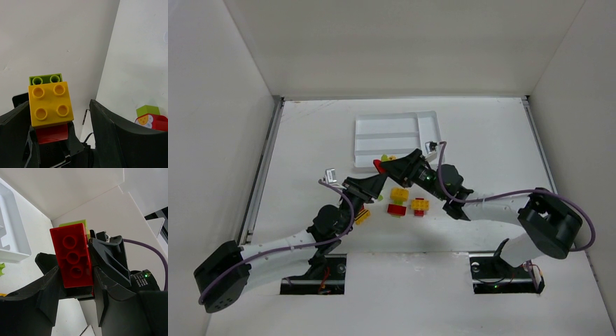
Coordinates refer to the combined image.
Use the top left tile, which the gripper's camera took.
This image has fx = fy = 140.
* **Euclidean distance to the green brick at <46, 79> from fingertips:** 3.4 centimeters
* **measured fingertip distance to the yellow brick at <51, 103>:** 4.3 centimeters
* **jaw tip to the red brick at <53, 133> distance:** 3.3 centimeters
